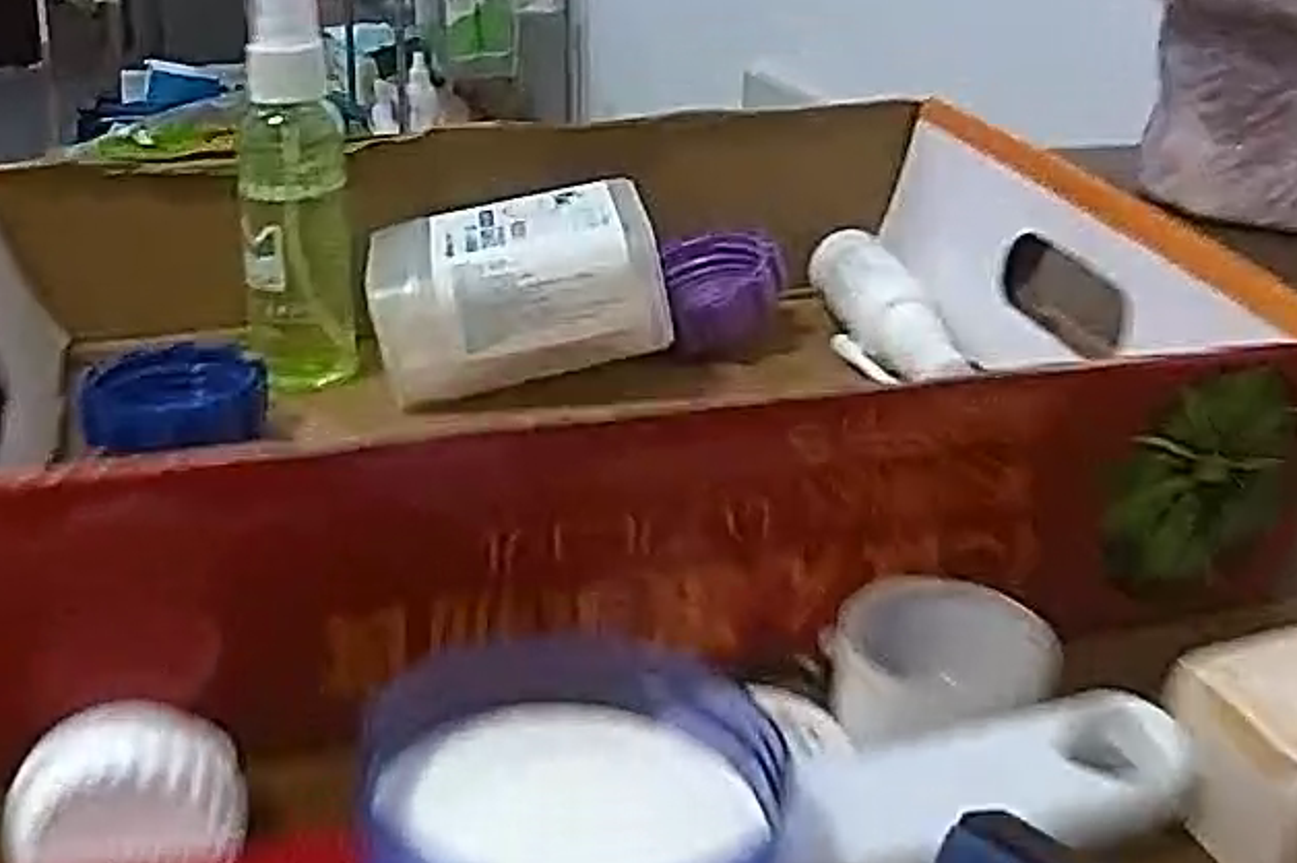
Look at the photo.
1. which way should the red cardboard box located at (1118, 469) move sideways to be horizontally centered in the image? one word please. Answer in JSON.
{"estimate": "left"}
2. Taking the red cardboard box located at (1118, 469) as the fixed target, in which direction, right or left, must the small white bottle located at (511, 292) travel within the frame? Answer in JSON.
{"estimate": "right"}
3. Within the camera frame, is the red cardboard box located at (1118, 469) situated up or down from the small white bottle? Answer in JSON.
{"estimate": "down"}
